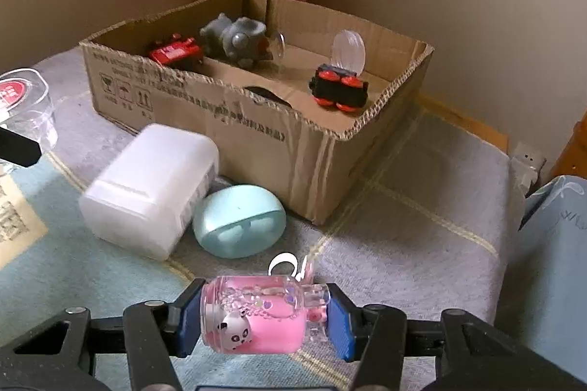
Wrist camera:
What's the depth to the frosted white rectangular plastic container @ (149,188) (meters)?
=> 0.206 m
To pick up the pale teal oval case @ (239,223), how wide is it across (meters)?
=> 0.058 m
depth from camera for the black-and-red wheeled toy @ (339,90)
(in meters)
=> 0.300 m
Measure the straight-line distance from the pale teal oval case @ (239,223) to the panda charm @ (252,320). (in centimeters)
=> 10.4 cm
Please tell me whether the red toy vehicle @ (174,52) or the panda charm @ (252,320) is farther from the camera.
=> the red toy vehicle
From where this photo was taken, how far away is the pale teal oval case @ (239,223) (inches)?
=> 8.6 in
